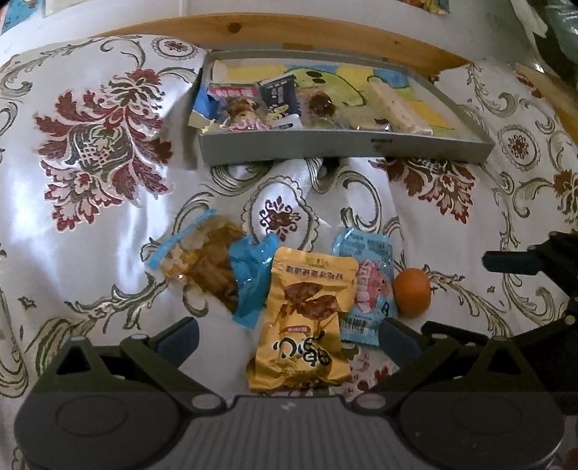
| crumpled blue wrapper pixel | (250,277) |
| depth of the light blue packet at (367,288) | 19.8 centimeters |
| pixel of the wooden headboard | (287,28) |
